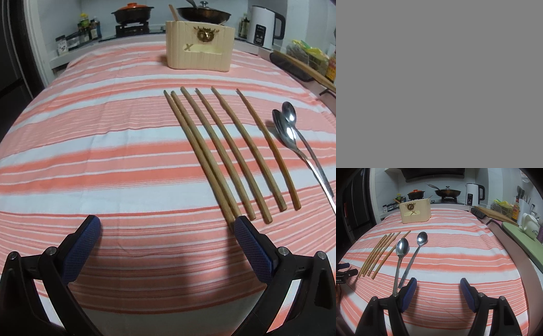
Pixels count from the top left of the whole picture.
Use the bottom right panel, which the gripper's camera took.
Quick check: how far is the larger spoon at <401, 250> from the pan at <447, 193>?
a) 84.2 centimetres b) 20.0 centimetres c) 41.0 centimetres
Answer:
a
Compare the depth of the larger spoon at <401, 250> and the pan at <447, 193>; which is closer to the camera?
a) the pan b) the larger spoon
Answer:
b
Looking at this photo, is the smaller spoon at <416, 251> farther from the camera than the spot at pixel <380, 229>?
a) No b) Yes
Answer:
a
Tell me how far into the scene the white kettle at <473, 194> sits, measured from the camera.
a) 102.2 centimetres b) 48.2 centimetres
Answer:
b
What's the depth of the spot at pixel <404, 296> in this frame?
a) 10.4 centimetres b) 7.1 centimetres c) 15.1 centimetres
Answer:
b
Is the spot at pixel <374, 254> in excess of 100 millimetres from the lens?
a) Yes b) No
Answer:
a
